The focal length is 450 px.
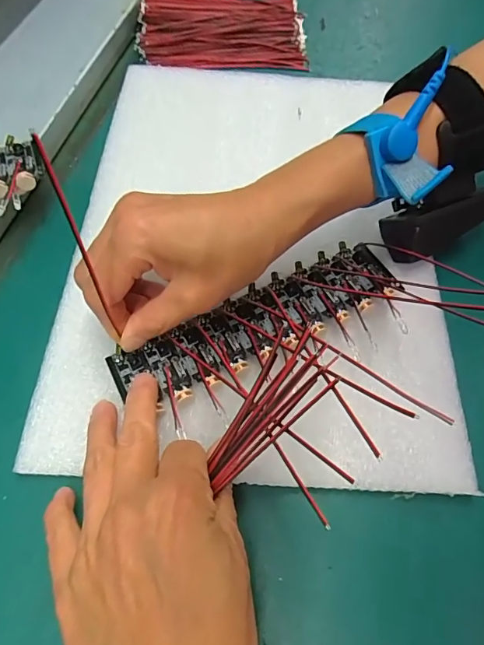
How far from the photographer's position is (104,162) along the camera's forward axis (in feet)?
1.01

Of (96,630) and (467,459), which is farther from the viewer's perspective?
(467,459)

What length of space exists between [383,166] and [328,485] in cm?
15.2

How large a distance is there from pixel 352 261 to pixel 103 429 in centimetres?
16.5

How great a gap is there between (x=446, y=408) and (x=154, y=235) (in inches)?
6.60

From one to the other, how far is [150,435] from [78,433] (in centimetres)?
5.1

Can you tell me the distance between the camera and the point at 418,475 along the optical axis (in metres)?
0.21

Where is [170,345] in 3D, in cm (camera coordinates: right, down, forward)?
(-3.8, 1.2, 23.8)

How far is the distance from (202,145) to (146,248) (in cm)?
16.7

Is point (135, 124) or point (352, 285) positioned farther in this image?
point (135, 124)

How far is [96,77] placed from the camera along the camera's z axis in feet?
1.18

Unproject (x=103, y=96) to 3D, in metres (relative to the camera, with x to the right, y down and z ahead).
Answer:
(-0.111, -0.182, 0.363)

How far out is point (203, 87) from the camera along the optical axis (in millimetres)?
352

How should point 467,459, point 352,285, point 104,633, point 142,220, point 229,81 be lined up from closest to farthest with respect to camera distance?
1. point 104,633
2. point 142,220
3. point 467,459
4. point 352,285
5. point 229,81

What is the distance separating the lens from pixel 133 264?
192 millimetres

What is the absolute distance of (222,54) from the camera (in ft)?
1.25

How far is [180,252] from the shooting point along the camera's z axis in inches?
7.59

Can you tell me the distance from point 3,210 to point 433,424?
25.7 cm

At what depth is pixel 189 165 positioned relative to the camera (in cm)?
31.3

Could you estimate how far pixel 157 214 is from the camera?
0.19 m

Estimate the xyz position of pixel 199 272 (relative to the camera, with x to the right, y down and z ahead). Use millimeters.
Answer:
(-19, -22, 199)

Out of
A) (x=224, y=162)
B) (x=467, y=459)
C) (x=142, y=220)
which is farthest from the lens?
(x=224, y=162)

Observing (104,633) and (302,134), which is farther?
(302,134)
